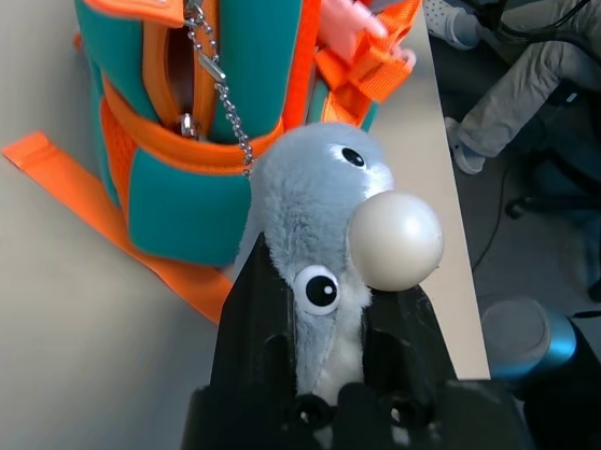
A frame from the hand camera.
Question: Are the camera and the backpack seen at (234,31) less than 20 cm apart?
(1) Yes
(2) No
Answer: 1

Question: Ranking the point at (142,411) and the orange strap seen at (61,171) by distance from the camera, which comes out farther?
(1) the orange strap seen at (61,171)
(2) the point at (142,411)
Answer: 1

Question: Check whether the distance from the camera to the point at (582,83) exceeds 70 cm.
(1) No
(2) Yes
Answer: 2

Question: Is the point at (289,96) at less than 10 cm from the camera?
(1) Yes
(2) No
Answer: 2

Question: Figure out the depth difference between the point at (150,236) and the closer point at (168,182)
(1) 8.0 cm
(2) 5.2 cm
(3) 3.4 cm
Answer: 3

